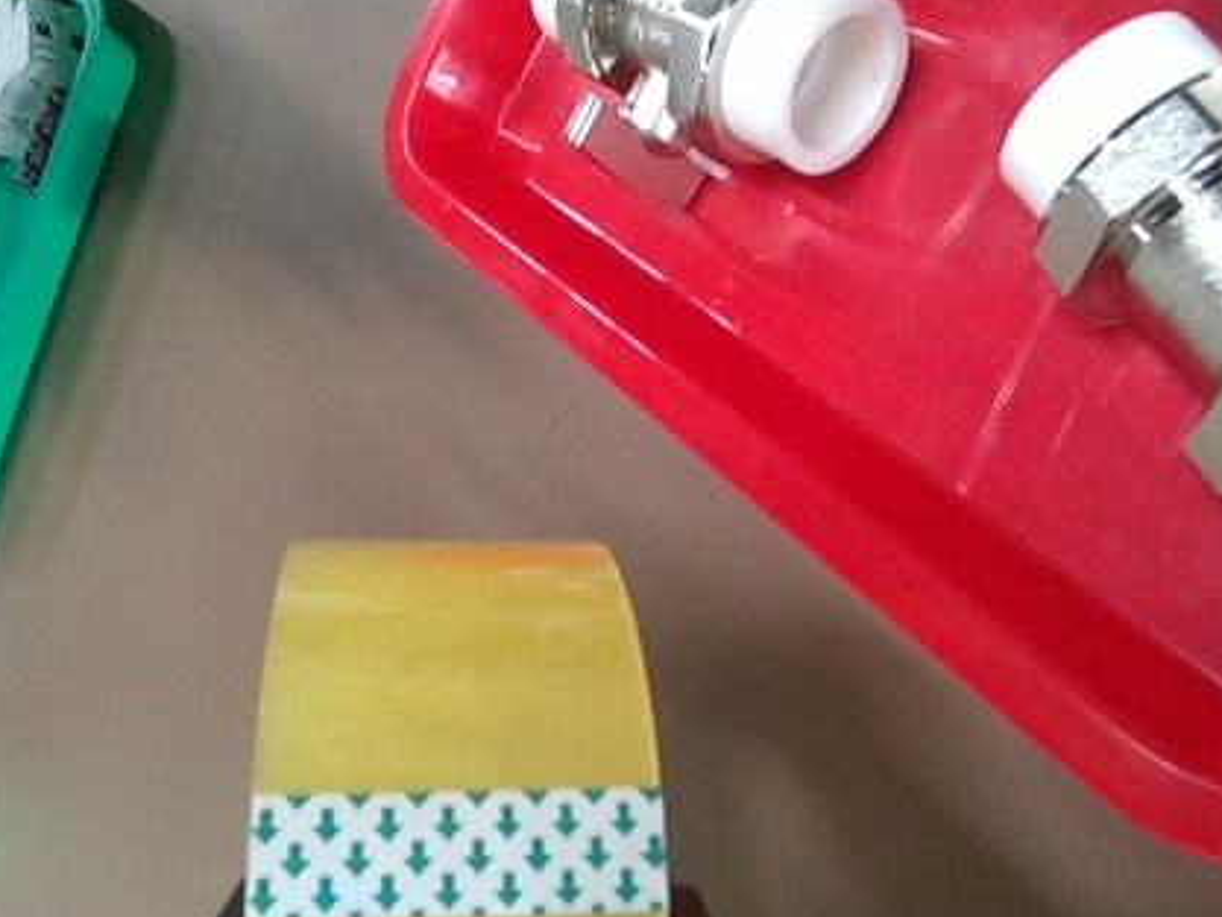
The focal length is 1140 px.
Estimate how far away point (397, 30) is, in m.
0.417
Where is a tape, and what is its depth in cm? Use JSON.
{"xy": [458, 865], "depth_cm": 13.3}
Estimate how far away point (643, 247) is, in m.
0.327
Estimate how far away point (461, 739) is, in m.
0.141
